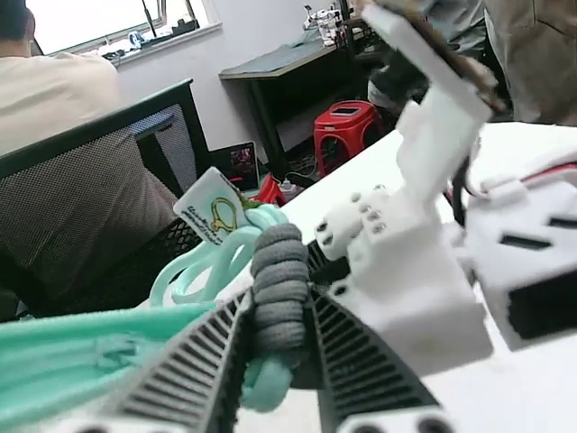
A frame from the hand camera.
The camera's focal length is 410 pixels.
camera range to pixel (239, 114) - 251.6 cm
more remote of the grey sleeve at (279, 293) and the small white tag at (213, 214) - The small white tag
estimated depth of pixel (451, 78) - 12.0 cm
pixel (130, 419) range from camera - 7.6 cm
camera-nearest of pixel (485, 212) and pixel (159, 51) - Pixel (485, 212)
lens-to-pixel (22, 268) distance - 78.7 cm
